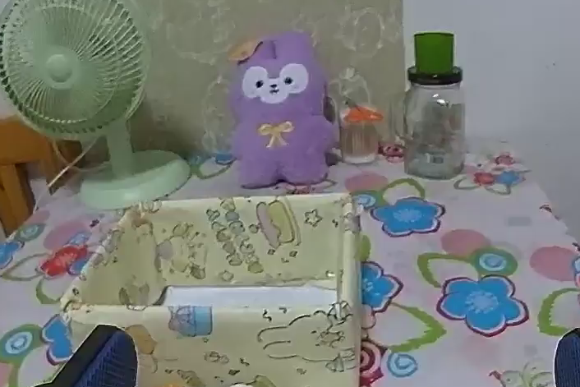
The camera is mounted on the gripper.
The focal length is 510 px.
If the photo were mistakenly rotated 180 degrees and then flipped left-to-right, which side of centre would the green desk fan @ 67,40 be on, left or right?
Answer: left
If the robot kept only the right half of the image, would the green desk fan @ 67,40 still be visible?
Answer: no
